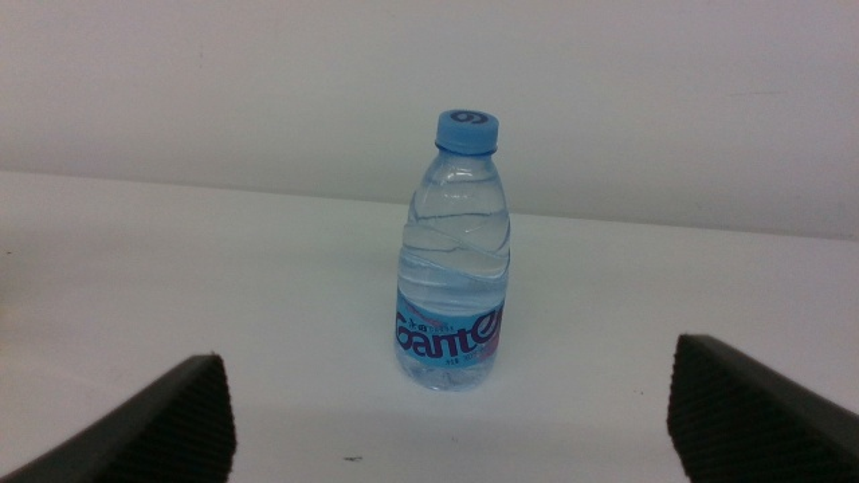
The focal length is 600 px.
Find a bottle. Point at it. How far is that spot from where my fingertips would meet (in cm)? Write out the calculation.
Where the fingertips would meet: pixel (457, 408), depth: about 11.9 cm
Bottle: pixel (454, 252), depth: about 32.9 cm
Forward = object depth - fingertip depth = 32.9 - 11.9 = 21.0 cm
Right of the fingertips: about 1.1 cm
Down from the fingertips: about -2.8 cm
Distance = sqrt(forward^2 + right^2 + down^2) = sqrt(21.0^2 + 1.1^2 + (-2.8)^2) = 21.2 cm
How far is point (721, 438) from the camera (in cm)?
9.7
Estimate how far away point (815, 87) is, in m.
0.576
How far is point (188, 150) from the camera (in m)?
0.627
